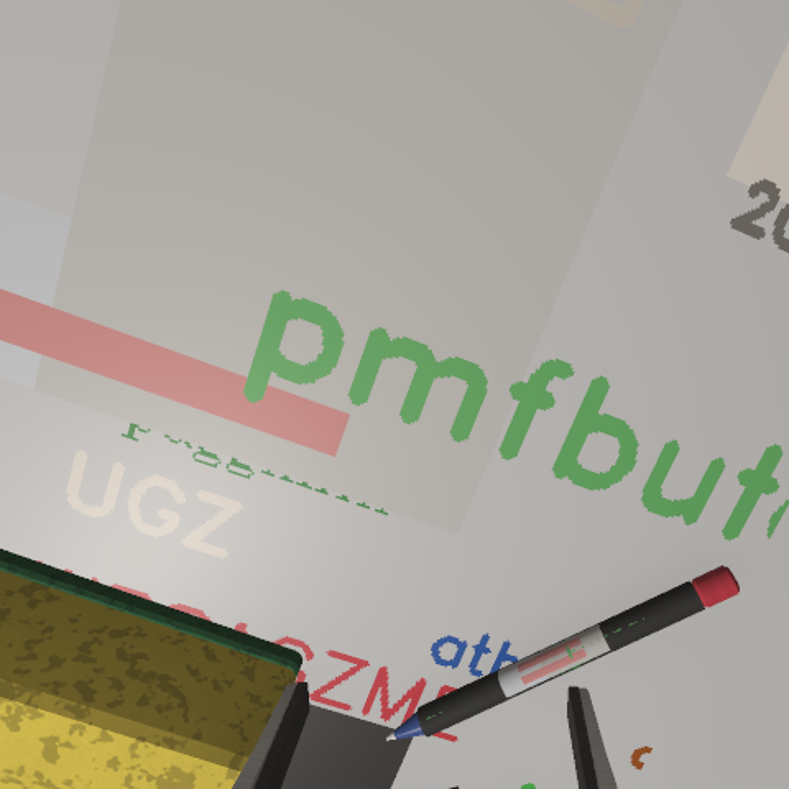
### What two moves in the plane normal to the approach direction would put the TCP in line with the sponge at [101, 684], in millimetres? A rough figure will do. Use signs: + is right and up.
-73, +11

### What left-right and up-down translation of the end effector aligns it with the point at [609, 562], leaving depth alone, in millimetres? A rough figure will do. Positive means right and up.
+44, +19

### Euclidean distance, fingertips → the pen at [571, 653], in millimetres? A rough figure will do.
39

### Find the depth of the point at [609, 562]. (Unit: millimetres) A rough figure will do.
159

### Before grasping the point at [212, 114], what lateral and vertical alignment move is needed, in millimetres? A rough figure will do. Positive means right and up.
-48, +130

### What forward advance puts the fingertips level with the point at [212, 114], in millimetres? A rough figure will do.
26

